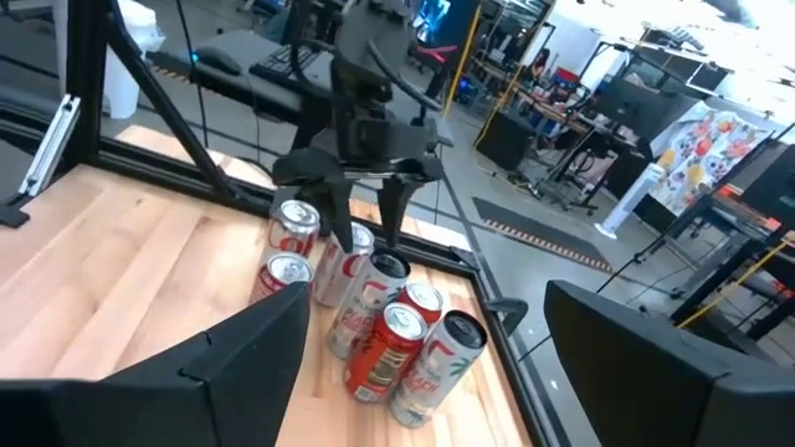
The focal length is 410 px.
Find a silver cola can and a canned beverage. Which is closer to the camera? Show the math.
Silver cola can: at (377, 286), depth ≈ 47.6 cm
Canned beverage: at (454, 345), depth ≈ 42.9 cm
Comparison: 42.9 < 47.6
Closer: canned beverage
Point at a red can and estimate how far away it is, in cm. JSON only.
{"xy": [417, 296], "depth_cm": 51.7}
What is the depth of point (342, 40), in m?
0.343
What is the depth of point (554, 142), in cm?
504.0
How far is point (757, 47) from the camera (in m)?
4.378
